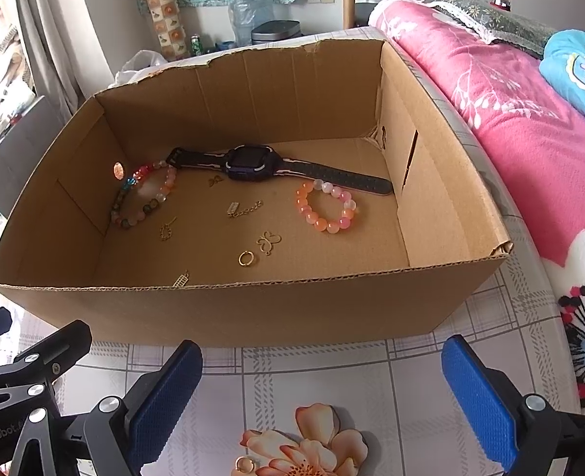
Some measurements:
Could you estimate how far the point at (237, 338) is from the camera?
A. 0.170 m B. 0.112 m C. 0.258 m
A. 0.170 m
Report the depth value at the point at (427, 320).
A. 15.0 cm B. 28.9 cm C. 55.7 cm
A. 15.0 cm
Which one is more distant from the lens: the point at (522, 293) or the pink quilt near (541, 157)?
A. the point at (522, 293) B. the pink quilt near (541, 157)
B. the pink quilt near (541, 157)
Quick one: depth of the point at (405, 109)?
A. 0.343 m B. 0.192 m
B. 0.192 m
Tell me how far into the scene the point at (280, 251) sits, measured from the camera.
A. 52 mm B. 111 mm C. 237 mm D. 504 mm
C. 237 mm
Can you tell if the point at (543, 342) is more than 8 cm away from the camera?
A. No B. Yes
B. Yes
